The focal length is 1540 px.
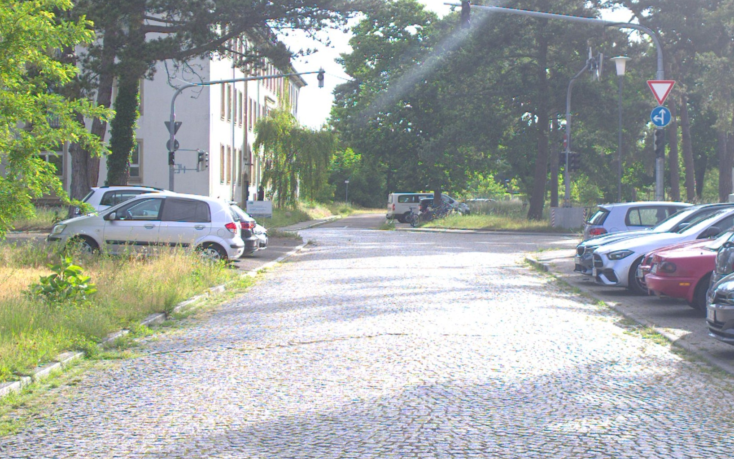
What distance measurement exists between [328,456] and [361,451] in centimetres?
29

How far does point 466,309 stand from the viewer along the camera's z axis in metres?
20.5

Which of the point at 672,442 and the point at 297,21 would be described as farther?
the point at 297,21

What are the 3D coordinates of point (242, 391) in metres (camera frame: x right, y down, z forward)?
(-0.99, 1.27, 12.16)

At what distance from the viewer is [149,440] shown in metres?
9.61

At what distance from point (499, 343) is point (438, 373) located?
116 inches

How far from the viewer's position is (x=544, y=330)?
59.6 ft

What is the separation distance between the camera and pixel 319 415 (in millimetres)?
10633

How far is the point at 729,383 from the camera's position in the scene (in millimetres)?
13861

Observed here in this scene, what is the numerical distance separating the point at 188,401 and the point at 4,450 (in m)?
2.10

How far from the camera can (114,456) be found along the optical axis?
9200 mm

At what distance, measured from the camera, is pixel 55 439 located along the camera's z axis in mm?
9899

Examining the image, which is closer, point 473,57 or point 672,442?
point 672,442

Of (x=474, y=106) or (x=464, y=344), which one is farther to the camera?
(x=474, y=106)

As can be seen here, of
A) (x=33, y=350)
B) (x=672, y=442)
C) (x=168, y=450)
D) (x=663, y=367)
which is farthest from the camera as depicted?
(x=663, y=367)

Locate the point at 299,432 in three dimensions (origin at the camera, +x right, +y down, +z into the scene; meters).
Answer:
(-0.43, 1.29, 9.88)

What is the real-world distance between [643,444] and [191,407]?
3.39m

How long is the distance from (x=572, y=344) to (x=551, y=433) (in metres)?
6.33

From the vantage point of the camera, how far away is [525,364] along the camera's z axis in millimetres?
14276

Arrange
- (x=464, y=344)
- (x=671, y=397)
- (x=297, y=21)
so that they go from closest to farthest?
1. (x=671, y=397)
2. (x=464, y=344)
3. (x=297, y=21)

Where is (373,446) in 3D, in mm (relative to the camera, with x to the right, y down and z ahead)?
(38, 1311, 9372)

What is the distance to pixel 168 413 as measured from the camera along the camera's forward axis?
36.0ft

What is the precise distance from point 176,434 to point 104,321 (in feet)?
20.9
